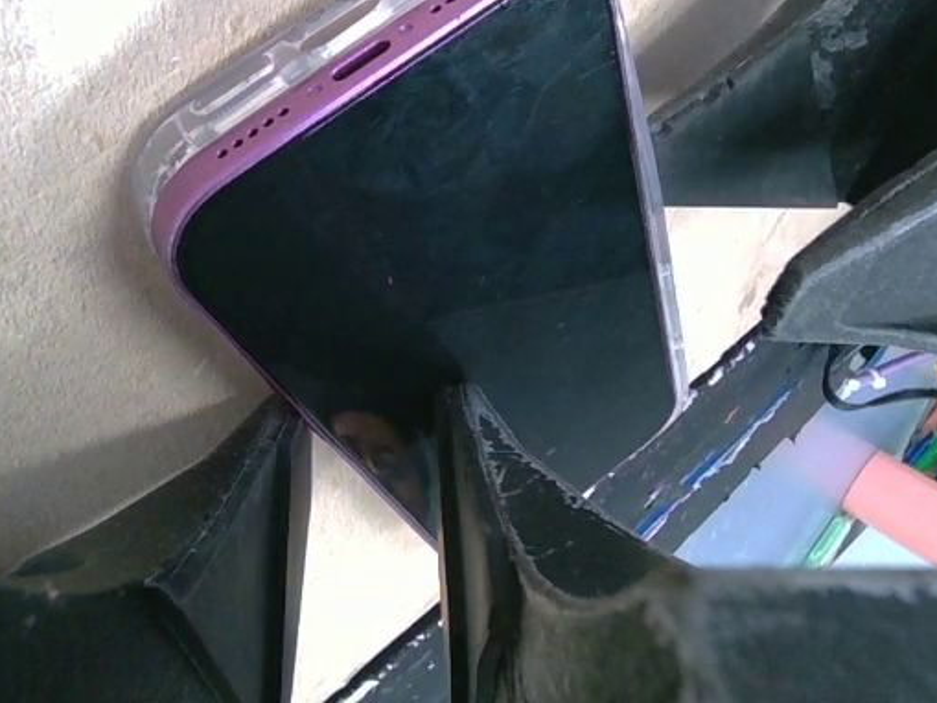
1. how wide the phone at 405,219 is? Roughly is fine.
About 0.07 m, judging by the image.
